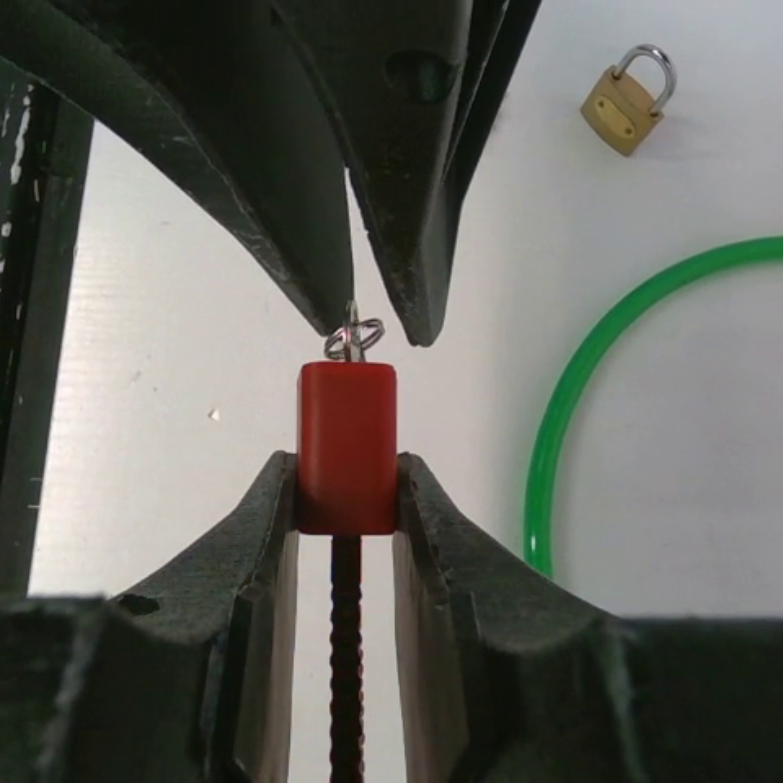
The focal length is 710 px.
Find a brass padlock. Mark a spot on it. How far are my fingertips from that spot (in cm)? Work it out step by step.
Where the fingertips would meet: pixel (350, 471), depth ≈ 14.9 cm
Brass padlock: pixel (623, 113), depth ≈ 35.1 cm
Forward = object depth − fingertip depth = 35.1 − 14.9 = 20.2 cm
Right of the fingertips ≈ 13.5 cm
Down from the fingertips ≈ -15.6 cm
Total distance = √(forward² + right² + down²) = √(20.2² + 13.5² + (-15.6)²) = 28.9 cm
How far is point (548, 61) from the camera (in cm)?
38.1
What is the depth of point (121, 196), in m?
0.335
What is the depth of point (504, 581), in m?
0.083
